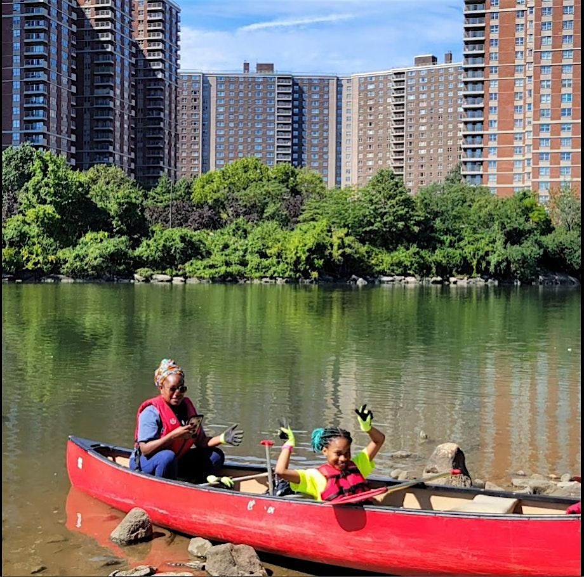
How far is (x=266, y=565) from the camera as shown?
673 cm

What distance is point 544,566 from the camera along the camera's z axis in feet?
18.7

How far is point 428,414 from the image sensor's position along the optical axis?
12.6 m

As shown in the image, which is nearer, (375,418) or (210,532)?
(210,532)

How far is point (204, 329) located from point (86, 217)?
33533mm

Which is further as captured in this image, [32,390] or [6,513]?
[32,390]

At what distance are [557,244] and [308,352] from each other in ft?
149

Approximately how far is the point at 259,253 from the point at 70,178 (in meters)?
12.8

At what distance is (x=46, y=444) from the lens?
10.5 meters

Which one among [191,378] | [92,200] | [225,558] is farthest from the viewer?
[92,200]

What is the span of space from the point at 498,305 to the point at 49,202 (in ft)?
98.4

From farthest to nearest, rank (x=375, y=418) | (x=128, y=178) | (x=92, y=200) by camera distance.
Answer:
1. (x=128, y=178)
2. (x=92, y=200)
3. (x=375, y=418)

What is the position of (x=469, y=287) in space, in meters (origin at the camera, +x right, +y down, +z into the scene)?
(11.06, -0.06, 54.47)

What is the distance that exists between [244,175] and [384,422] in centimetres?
6486

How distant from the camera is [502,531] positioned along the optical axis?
5.76m

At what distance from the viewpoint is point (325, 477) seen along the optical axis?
6484mm

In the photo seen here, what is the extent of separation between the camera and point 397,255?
5881cm

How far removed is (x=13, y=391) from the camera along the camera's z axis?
551 inches

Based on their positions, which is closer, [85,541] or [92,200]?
[85,541]

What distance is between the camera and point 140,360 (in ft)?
58.0

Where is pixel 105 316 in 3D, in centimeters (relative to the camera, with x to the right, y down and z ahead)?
(-590, 87, 2756)

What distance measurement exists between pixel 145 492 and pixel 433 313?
80.8 feet

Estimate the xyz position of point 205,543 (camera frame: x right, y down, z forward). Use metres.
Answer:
(-0.67, 1.98, 6.79)
